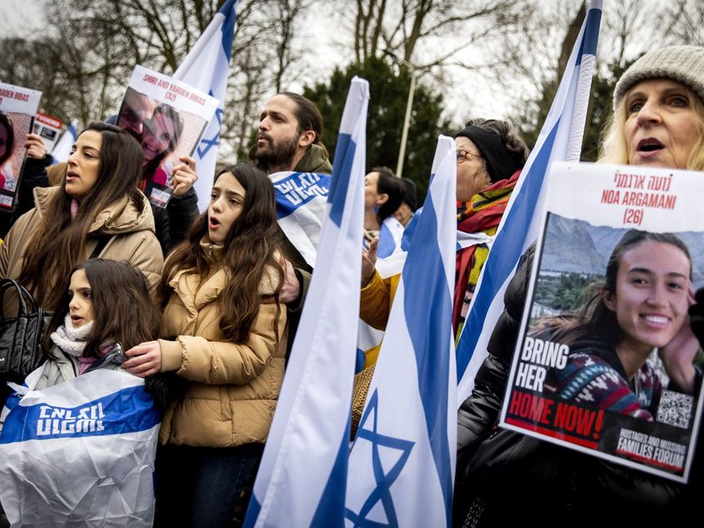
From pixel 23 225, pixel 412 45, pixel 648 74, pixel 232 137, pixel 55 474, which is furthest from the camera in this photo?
pixel 412 45

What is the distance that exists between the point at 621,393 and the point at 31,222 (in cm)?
268

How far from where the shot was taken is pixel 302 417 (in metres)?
1.64

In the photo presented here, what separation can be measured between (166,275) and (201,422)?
25.8 inches

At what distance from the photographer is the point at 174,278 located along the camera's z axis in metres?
2.63

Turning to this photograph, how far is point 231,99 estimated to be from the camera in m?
16.3

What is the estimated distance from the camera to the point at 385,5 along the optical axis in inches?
783

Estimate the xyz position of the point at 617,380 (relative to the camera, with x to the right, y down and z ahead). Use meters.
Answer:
(0.52, 0.23, 1.27)

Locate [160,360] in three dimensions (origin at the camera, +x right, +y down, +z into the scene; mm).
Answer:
(-666, 337, 2291)

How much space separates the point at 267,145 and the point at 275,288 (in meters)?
1.13

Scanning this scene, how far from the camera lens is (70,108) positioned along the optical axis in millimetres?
19401

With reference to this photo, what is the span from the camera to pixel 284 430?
5.42ft

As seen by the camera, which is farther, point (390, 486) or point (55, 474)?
point (55, 474)

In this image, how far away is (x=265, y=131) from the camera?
344 cm

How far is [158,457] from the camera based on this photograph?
255 centimetres

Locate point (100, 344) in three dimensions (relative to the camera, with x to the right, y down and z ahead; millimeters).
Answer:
(-935, 300, 2458)

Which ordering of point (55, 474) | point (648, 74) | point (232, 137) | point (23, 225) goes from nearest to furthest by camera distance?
point (648, 74), point (55, 474), point (23, 225), point (232, 137)

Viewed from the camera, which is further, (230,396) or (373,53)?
(373,53)

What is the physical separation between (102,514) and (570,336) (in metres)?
1.69

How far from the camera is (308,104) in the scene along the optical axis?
3605 millimetres

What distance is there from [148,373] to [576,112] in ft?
6.24

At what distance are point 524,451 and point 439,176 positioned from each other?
33.7 inches
